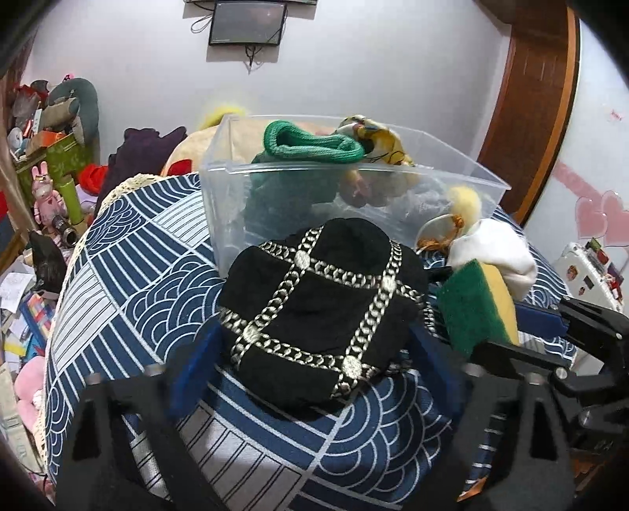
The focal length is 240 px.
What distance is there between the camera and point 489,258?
5.35 inches

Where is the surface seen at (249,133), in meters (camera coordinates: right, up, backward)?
(-0.071, 0.132, -0.234)

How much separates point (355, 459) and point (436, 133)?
215.0cm

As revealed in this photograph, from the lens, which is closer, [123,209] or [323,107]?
[123,209]

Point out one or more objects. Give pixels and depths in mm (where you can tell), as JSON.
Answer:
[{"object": "clear plastic bin", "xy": [299, 204]}, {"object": "wooden door", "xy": [527, 102]}, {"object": "black pouch", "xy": [315, 295], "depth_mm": 106}, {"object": "blue patterned tablecloth", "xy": [149, 256], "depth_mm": 160}]

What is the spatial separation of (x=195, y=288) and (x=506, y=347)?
0.179 m

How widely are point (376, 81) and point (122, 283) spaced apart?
5.644 feet

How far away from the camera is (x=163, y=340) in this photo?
11.4cm

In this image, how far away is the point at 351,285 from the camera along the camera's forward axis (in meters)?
0.107

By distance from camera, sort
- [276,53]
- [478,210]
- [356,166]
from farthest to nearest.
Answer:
[276,53] → [478,210] → [356,166]

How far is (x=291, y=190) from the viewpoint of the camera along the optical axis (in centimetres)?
12.6

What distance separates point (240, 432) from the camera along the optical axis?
87 mm

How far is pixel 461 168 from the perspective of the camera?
226 mm

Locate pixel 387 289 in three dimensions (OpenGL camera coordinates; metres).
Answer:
(0.033, -0.016, -0.106)

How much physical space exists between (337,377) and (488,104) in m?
2.574

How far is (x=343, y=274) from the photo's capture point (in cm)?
10.9

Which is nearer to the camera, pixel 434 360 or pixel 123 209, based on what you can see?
pixel 434 360

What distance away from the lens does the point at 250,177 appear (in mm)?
112
